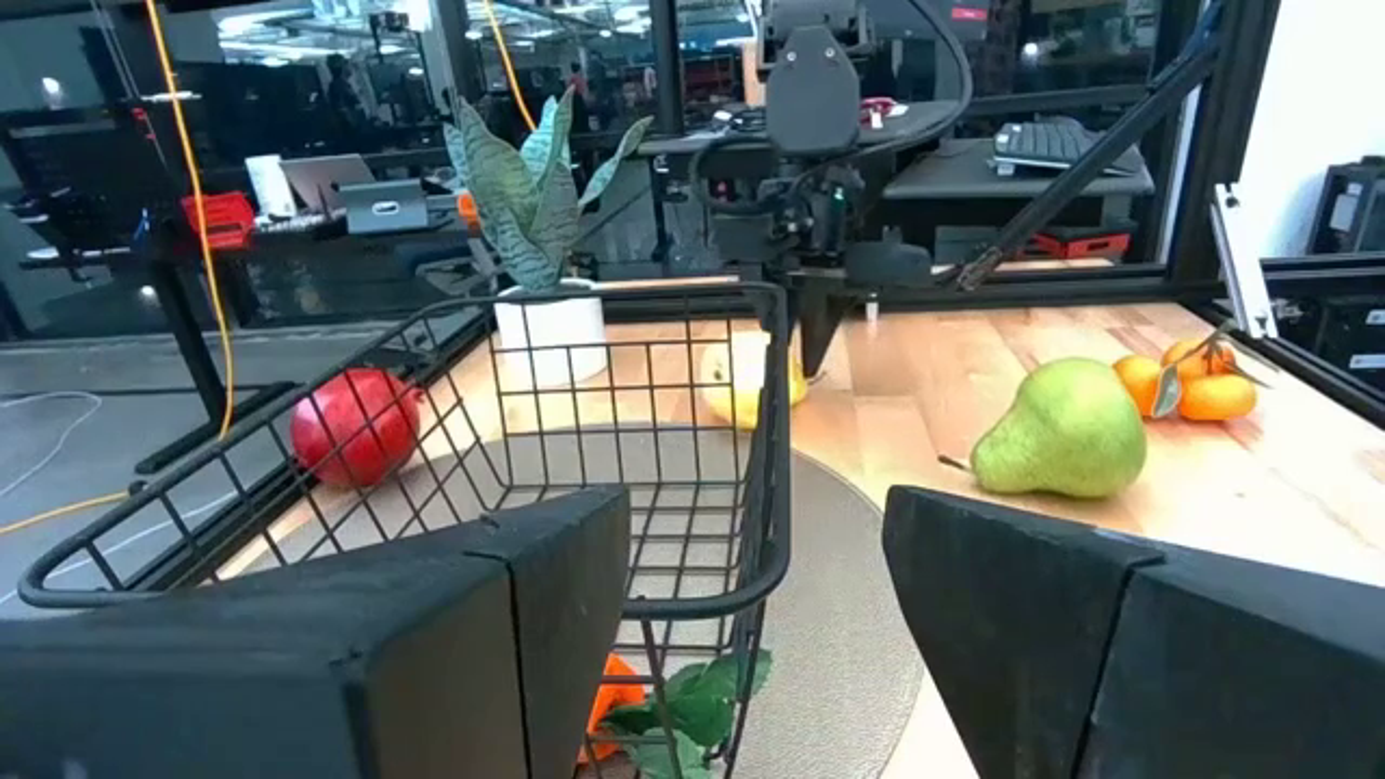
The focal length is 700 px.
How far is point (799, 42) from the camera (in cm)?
42.7
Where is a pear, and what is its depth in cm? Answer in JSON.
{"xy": [1065, 442], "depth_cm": 38.5}
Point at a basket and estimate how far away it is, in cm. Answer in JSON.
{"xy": [522, 442], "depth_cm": 54.6}
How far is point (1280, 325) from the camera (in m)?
0.647
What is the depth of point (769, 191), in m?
0.480
